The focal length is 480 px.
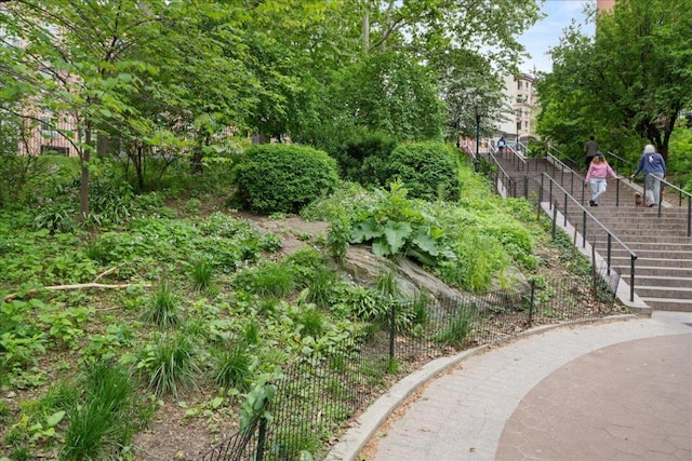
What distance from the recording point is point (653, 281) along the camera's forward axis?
31.5 ft

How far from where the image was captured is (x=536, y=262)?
9273mm

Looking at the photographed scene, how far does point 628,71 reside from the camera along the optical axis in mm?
18484

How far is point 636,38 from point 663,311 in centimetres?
1391

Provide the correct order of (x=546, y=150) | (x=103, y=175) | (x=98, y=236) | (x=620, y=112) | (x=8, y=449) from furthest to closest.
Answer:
(x=546, y=150), (x=620, y=112), (x=103, y=175), (x=98, y=236), (x=8, y=449)

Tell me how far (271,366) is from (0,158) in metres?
6.65

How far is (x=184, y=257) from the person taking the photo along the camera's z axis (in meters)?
6.30

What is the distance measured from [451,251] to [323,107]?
7.58m

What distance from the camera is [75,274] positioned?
5.18m

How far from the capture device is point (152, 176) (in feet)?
33.0

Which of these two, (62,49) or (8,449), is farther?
(62,49)

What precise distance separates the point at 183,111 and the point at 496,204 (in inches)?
350

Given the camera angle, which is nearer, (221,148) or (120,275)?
(120,275)

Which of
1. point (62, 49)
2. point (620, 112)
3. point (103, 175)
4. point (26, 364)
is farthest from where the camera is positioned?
point (620, 112)

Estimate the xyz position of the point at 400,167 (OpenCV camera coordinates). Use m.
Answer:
(1.37, -1.57, 11.98)

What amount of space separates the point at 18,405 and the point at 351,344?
2890mm

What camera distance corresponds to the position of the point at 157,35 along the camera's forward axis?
564cm

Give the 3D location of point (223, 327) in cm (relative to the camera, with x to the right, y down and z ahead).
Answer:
(-119, 95, 464)

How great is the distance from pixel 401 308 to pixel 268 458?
3290 mm

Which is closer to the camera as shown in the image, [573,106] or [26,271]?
[26,271]

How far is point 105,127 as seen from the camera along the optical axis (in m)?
7.55

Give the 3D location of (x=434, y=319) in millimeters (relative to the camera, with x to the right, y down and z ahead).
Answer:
(1187, 1194, 6430)

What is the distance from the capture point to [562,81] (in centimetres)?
2019
